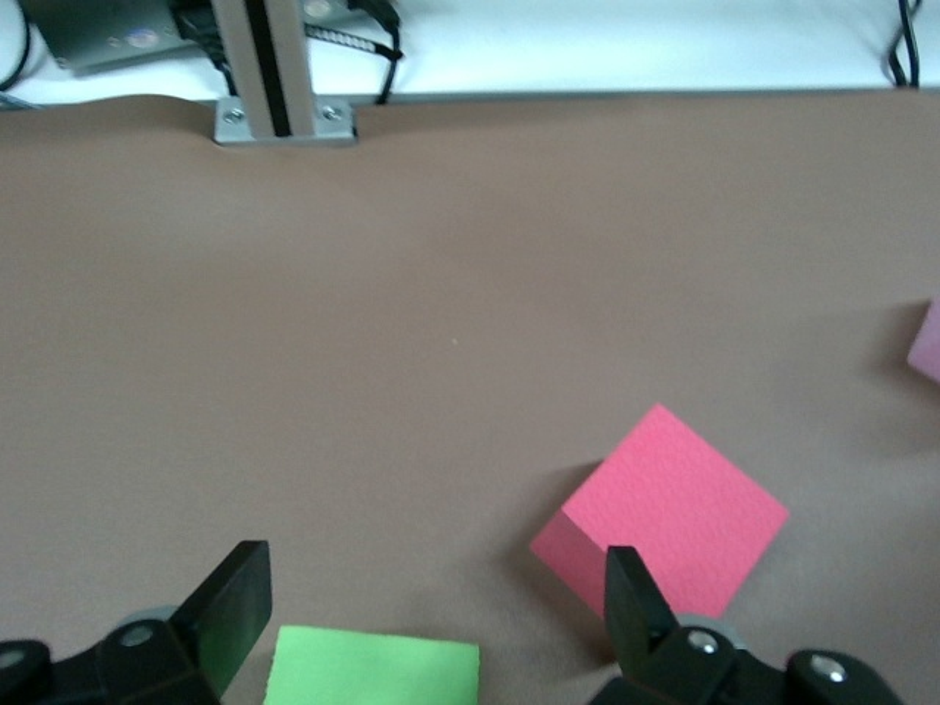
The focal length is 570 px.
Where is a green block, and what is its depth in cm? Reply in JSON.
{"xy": [325, 667], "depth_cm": 16.4}
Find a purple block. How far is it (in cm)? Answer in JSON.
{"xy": [918, 360], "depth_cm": 31.5}
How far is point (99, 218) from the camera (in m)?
0.31
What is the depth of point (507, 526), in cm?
24.9
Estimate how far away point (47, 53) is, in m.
0.38
